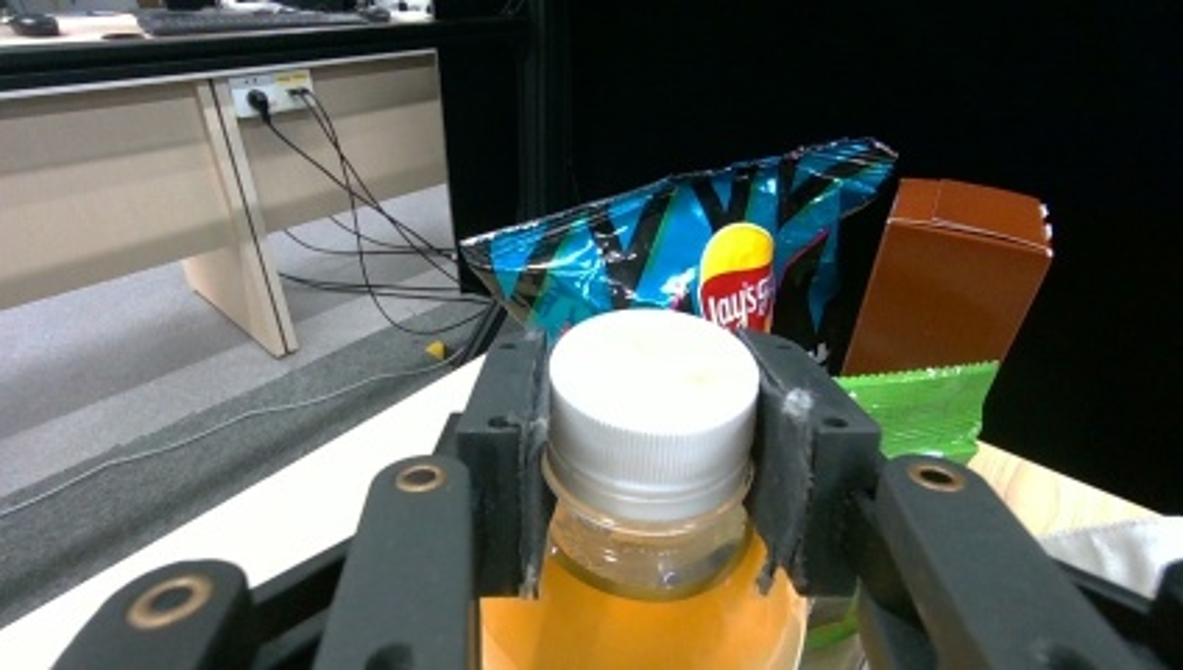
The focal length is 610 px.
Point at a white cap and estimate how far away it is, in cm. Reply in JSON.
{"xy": [654, 375], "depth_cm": 8.0}
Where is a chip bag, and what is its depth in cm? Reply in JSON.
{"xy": [707, 244], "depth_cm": 20.8}
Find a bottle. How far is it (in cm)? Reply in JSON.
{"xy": [651, 601], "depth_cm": 7.5}
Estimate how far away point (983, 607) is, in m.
0.049
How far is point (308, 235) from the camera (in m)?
2.118
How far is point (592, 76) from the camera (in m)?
1.195
